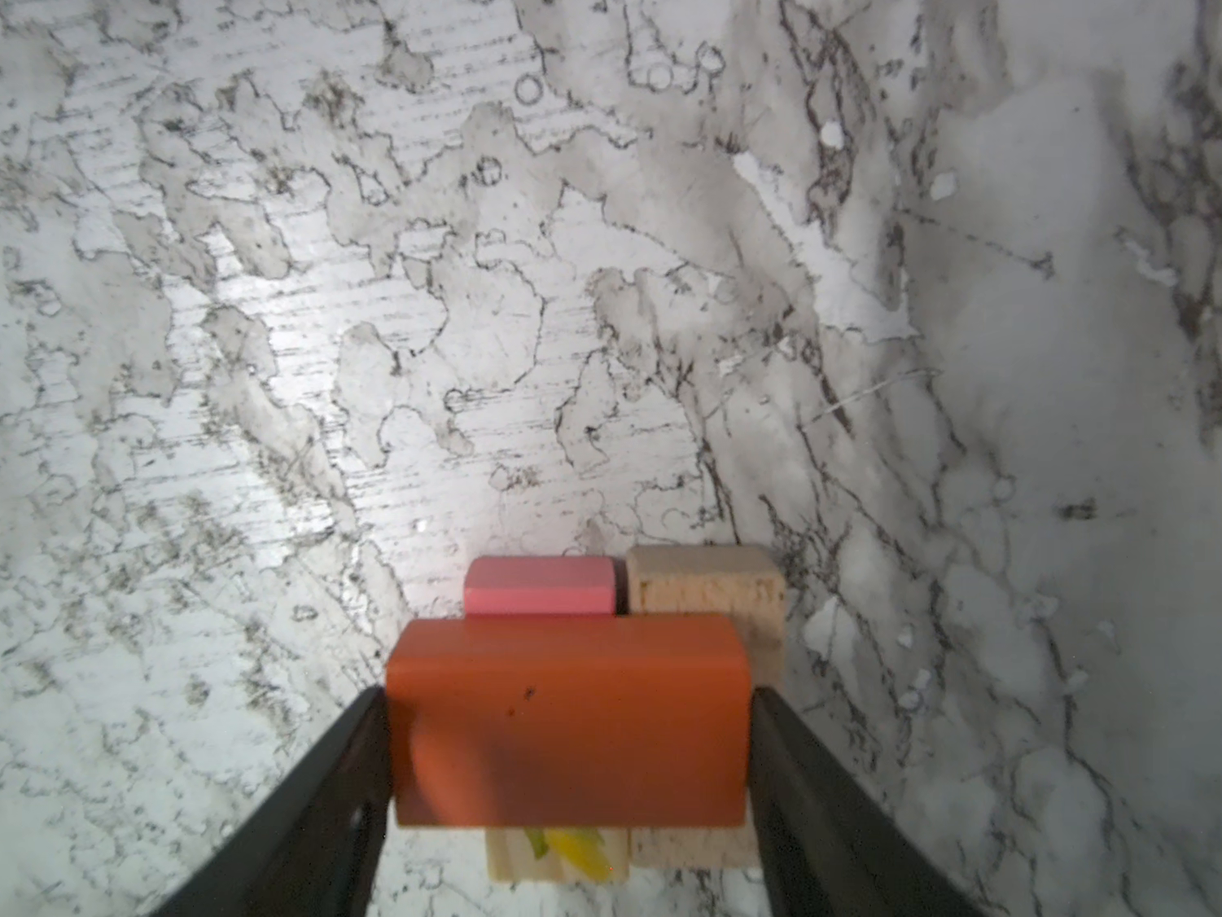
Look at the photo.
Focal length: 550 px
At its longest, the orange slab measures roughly 59 millimeters.
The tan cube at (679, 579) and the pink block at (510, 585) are 32 millimeters apart.
